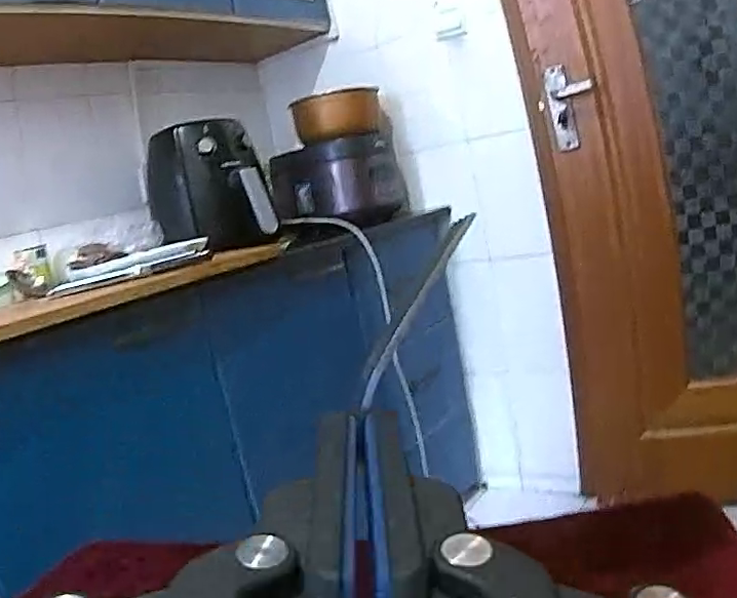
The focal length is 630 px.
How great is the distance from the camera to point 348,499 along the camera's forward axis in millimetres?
96

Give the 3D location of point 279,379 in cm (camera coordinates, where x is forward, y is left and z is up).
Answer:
(109.6, 15.5, -14.1)

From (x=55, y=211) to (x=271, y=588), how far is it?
1.377 m

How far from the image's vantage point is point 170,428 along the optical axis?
905 mm

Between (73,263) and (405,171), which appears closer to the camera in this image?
(73,263)

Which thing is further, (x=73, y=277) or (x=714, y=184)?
(x=714, y=184)

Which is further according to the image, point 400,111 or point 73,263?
point 400,111

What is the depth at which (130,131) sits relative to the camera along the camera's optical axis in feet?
4.650

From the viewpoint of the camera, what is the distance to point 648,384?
1296 mm

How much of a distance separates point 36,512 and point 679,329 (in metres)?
1.236

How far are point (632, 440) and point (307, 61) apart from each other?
131.2 centimetres

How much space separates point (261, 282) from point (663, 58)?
91.3cm

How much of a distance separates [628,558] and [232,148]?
1.107m

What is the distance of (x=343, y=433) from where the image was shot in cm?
11.2

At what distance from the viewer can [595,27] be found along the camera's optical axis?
116.0cm

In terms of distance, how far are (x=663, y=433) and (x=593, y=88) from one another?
774 millimetres

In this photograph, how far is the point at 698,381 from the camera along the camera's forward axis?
1.246 metres

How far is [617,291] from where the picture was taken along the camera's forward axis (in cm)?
128.2

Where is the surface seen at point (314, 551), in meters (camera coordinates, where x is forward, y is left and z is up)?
(0.082, 0.007, -0.035)

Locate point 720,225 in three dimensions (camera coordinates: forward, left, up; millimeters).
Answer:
(1150, -727, 144)

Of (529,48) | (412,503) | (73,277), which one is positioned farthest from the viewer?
(529,48)

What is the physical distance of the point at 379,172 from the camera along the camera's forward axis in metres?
1.455

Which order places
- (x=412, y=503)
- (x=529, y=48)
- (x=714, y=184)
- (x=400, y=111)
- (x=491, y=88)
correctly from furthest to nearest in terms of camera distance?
1. (x=400, y=111)
2. (x=491, y=88)
3. (x=529, y=48)
4. (x=714, y=184)
5. (x=412, y=503)
